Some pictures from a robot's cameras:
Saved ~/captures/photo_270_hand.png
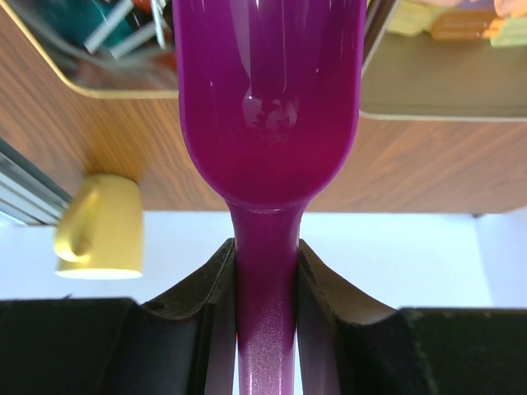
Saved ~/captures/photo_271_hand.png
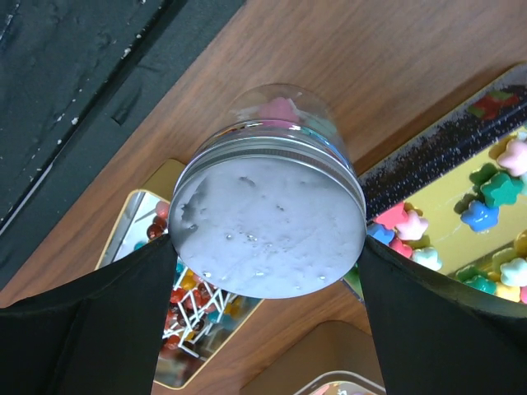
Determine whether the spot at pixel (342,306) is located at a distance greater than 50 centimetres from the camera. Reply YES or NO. NO.
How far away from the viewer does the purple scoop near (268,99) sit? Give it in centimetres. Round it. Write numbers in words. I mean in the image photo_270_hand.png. Nine centimetres.
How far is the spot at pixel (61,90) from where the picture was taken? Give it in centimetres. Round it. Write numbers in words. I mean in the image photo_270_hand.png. Twenty-one centimetres.
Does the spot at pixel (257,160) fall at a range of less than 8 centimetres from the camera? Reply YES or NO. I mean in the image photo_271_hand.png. NO.
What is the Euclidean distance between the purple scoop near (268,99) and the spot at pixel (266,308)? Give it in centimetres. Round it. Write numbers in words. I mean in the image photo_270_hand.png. Seven centimetres.
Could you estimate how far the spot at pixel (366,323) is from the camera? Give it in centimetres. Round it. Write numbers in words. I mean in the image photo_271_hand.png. Thirty-one centimetres.
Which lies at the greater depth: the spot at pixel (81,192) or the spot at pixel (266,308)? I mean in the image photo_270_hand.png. The spot at pixel (81,192).
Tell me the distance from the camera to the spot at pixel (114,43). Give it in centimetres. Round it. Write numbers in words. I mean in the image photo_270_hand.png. Fifteen centimetres.
